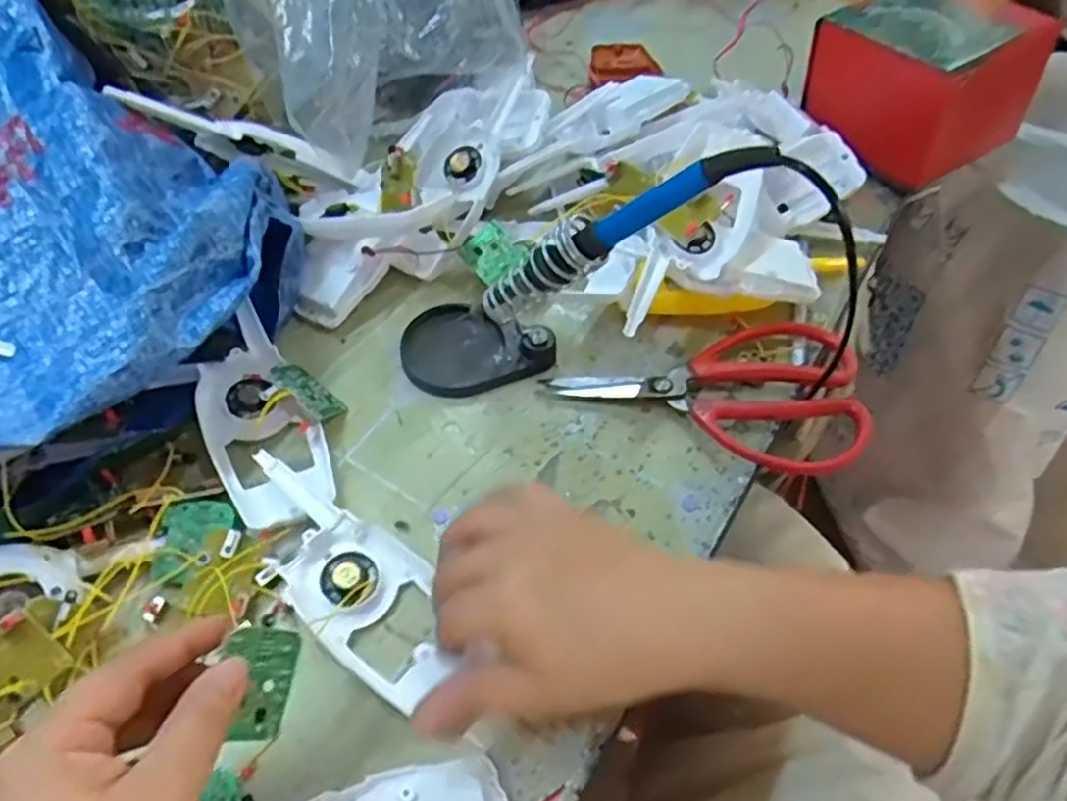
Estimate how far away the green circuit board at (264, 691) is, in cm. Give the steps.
Edges: (262, 626), (262, 740)
Real size parallel to the image plane ≈ 4.4 cm
Size in the image = 740 - 626 = 114 px
Focal length ≈ 740 px
Depth = focal length * real size / size in the image = 740 * 4.4 / 114 = 28.6 cm
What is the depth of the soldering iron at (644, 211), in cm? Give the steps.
Edges: (480, 306), (763, 146)
Real size parallel to the image plane ≈ 15.5 cm
Size in the image = sqrt((763 - 480)^2 + (306 - 146)^2) = 325 px
Depth = focal length * real size / size in the image = 740 * 15.5 / 325 = 35.3 cm
